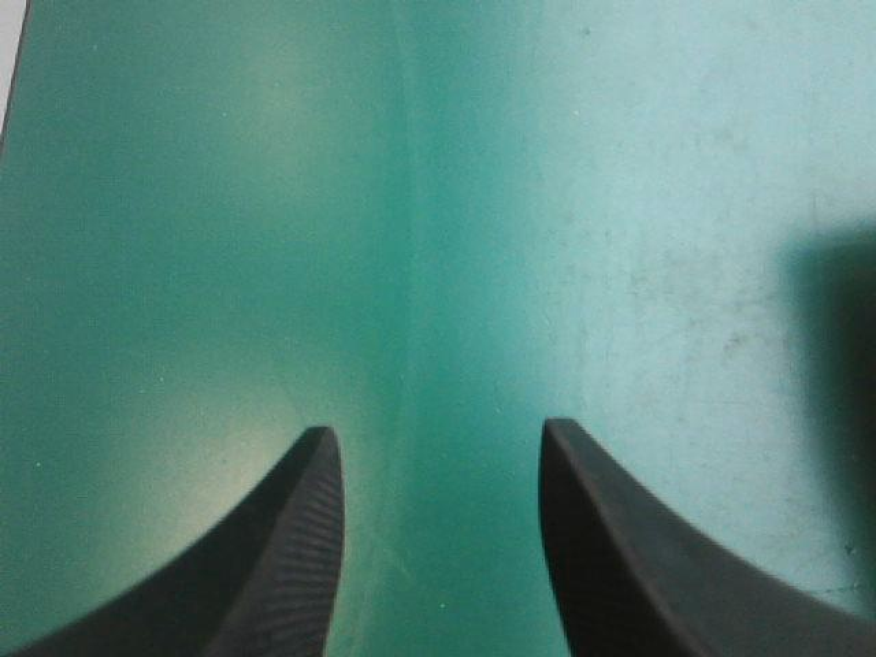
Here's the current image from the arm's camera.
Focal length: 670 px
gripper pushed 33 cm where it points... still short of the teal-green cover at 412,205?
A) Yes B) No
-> B)
